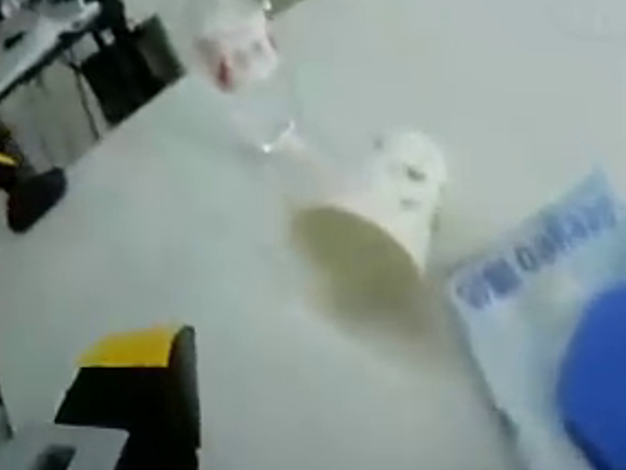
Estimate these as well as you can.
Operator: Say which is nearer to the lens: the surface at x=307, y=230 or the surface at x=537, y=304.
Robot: the surface at x=537, y=304
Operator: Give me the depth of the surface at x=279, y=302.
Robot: about 26.9 cm
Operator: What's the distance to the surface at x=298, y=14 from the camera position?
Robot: about 62.6 cm
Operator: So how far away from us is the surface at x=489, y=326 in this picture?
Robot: about 19.4 cm
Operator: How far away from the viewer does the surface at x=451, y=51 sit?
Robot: about 39.3 cm
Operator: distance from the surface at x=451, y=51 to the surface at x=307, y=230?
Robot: about 27.1 cm
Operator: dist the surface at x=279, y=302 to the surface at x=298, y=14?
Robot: about 50.4 cm
